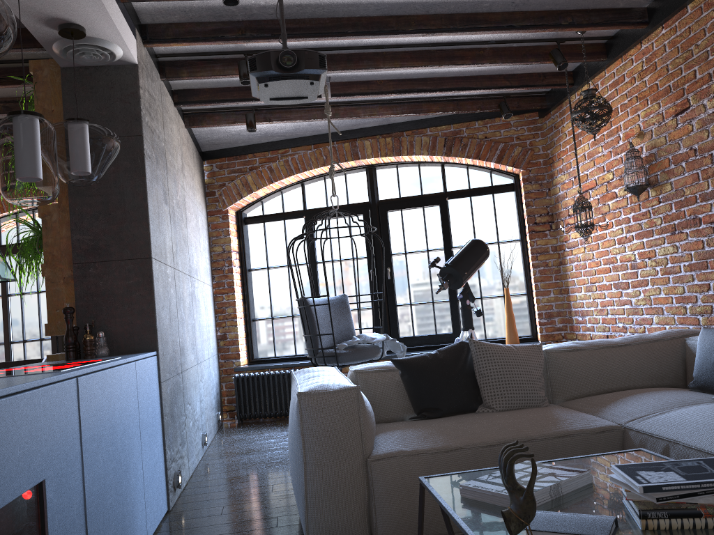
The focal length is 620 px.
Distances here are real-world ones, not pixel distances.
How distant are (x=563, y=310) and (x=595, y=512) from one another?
432cm

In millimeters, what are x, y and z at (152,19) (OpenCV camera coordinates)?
(-1176, -1447, 3552)

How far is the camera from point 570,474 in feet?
5.62

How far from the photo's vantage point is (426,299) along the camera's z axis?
43525mm

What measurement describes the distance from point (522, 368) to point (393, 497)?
1.03 meters

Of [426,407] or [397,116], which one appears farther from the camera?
[397,116]

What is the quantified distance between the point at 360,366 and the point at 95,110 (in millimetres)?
1998

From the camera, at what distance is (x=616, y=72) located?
4.47 m

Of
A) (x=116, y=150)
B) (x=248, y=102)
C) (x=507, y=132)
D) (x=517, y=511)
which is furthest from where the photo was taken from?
(x=507, y=132)

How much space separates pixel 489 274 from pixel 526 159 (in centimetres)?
3790

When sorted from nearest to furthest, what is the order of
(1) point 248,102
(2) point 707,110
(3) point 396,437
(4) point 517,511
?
(4) point 517,511 < (3) point 396,437 < (2) point 707,110 < (1) point 248,102

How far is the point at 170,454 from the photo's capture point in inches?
132

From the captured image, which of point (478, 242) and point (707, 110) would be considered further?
point (478, 242)

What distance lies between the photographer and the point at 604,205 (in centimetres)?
477

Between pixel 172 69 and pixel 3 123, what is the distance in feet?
6.70

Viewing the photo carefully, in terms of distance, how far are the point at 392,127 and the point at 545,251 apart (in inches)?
73.0

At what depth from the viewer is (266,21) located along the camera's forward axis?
3.67 m

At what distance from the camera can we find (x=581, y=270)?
5231 mm

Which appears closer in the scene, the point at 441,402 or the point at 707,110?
the point at 441,402

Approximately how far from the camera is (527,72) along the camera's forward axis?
4.93 meters

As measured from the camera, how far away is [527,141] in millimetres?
5747

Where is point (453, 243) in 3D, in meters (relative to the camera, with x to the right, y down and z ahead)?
(6.79, -1.97, 43.46)

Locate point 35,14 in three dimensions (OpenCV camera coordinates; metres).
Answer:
(-1.45, -1.16, 2.79)
